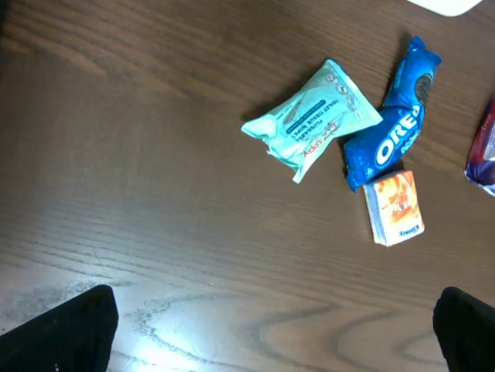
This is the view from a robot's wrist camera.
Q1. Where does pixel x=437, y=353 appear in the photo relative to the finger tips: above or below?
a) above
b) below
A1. b)

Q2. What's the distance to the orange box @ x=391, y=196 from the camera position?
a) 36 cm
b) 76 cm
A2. a)

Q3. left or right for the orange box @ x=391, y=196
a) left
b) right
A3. b)

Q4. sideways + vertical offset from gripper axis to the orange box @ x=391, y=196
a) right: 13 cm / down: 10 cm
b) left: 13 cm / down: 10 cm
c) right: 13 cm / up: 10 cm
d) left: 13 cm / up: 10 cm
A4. a)

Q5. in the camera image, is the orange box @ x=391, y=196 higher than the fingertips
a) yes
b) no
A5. a)

